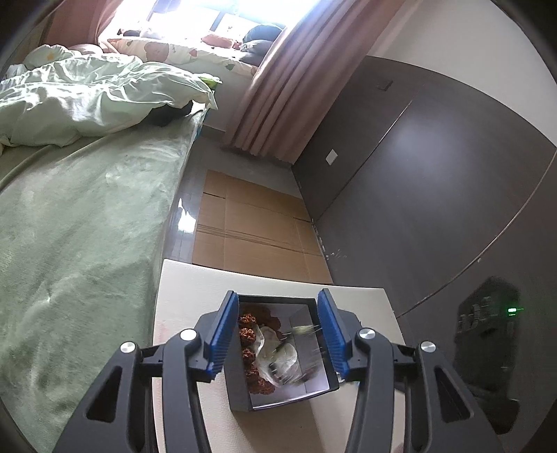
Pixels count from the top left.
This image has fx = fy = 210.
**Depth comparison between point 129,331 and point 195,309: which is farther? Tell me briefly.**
I'd go with point 195,309.

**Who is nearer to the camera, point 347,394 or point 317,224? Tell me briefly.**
Going with point 347,394.

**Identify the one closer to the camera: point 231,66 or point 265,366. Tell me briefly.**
The closer one is point 265,366.

